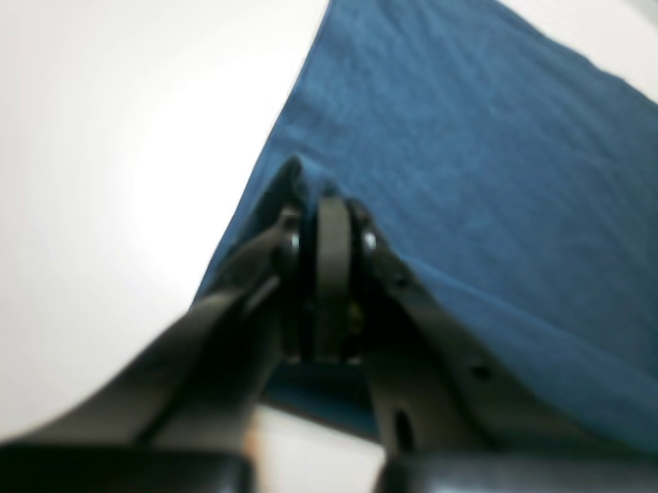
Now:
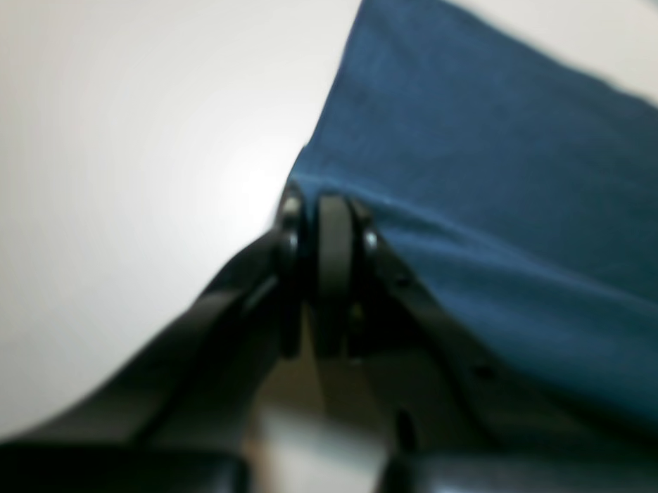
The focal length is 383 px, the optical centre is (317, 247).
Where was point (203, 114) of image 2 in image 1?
[149, 99]
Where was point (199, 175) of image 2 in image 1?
[141, 167]
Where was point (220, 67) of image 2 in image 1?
[173, 49]
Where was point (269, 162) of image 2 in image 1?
[222, 156]
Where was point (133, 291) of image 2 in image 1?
[56, 294]
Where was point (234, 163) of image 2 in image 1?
[182, 156]
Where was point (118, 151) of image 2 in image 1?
[47, 135]
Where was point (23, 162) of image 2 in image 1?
out of view
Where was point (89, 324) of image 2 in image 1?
[1, 330]
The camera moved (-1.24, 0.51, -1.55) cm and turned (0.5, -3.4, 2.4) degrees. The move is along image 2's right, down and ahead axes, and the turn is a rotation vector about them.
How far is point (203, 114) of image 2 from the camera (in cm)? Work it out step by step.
Match in image 1: (149, 99)
Lens distortion: small
Without the rotation = (149, 99) rotated by (-0.5, 3.4, -2.4) degrees = (170, 113)
Disparity in x = 170 − 203 = -33 px
Pixels from centre = 170 − 317 = -147 px
Depth = (focal length × move right − pixels from centre × move ahead) ÷ disparity = (383 × (-1.24) − (-147) × (-1.55)) ÷ (-33) = (-474.92 − 227.85) ÷ (-33) = -702.77 ÷ (-33) = 21.3 cm
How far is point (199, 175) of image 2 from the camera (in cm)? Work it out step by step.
Match in image 1: (141, 167)
Lens distortion: small
Without the rotation = (141, 167) rotated by (-0.5, 3.4, -2.4) degrees = (165, 179)
Disparity in x = 165 − 199 = -34 px
Pixels from centre = 165 − 317 = -152 px
Depth = (focal length × move right − pixels from centre × move ahead) ÷ disparity = (383 × (-1.24) − (-152) × (-1.55)) ÷ (-34) = (-474.92 − 235.6) ÷ (-34) = -710.52 ÷ (-34) = 20.9 cm
